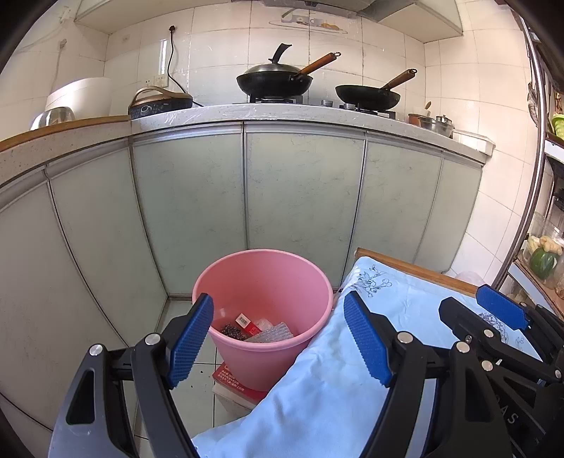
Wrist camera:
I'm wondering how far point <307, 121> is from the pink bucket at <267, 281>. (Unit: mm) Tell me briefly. Roughly 479mm.
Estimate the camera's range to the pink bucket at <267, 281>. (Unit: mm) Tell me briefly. Close to 456mm.
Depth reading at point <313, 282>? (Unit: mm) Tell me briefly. Roughly 387mm from the viewpoint.
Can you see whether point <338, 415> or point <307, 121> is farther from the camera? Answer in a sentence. That's point <307, 121>.
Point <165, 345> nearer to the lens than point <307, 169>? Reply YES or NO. YES
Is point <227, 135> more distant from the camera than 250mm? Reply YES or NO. YES
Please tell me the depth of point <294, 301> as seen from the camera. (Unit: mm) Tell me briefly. 445mm from the camera.
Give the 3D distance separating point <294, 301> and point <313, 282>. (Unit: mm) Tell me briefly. About 84mm apart.
